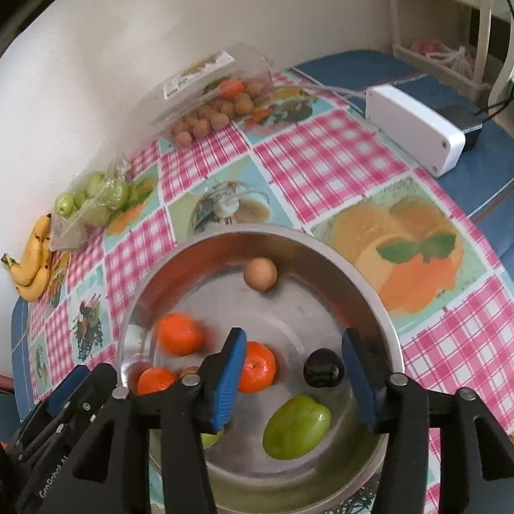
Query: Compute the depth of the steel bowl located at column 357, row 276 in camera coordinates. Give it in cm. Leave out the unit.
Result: 15.1
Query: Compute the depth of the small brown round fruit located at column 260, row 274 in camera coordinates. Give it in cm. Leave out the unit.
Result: 18.3
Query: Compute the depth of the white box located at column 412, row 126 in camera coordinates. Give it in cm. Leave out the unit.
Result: 18.3
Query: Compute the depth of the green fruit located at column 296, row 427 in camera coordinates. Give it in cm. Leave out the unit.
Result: 12.9
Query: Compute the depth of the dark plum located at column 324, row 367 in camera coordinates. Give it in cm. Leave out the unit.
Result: 15.0
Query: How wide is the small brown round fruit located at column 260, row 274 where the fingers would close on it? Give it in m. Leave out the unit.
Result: 0.027
